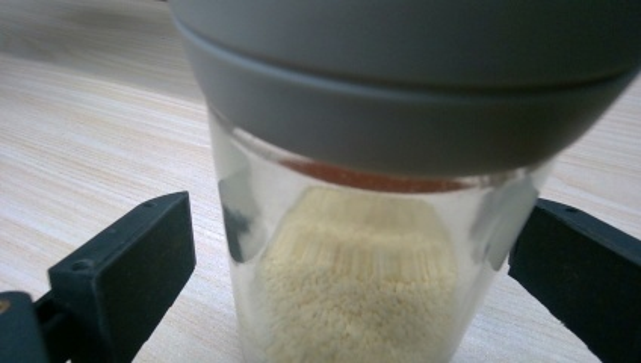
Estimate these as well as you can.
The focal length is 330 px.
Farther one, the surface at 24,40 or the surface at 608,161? Looks like the surface at 24,40.
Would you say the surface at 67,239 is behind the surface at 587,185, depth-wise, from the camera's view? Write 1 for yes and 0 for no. 0
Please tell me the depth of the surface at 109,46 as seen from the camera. 38.2 cm, roughly.
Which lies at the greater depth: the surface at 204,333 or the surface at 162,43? The surface at 162,43, I'd say.
